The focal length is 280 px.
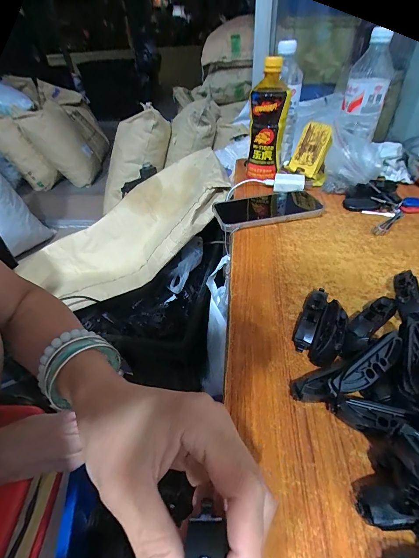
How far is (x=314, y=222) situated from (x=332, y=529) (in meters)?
0.364

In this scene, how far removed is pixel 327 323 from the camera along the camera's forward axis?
258 mm

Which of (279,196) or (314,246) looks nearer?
(314,246)

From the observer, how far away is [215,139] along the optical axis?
1401 mm

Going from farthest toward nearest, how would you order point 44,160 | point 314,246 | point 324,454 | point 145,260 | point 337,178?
1. point 44,160
2. point 145,260
3. point 337,178
4. point 314,246
5. point 324,454

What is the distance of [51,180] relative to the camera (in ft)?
6.978

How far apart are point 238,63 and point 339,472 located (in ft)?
6.467

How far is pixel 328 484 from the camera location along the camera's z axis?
184 mm

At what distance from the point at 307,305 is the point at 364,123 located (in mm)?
449

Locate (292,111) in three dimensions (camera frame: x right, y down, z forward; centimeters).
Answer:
(15.8, -32.1, 54.0)

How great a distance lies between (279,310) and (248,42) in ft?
5.810

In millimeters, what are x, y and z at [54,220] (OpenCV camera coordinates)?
(-944, -353, 1713)

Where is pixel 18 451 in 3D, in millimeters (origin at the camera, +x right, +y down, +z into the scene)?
(-244, 221, 360)

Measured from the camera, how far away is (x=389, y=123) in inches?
52.19

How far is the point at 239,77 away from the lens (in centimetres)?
162.0

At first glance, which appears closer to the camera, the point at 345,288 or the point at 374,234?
the point at 345,288

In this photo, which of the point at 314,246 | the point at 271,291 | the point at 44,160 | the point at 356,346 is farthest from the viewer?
the point at 44,160

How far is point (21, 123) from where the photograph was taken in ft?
6.463

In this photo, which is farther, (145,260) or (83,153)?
(83,153)

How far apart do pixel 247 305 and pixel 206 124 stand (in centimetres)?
126.2

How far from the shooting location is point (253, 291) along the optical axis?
12.77 inches

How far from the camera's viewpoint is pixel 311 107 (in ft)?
3.222

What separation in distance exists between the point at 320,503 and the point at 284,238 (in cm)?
30.3
